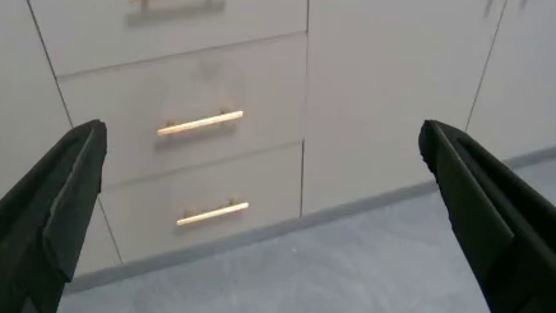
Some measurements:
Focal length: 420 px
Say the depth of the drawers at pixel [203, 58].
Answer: Depth: 0.626 m.
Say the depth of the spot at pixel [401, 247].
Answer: Depth: 1.001 m.
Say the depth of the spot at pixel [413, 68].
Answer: Depth: 0.813 m.
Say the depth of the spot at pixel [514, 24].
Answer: Depth: 0.851 m.
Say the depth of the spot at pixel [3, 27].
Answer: Depth: 0.498 m.
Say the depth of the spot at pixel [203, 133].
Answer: Depth: 0.705 m.
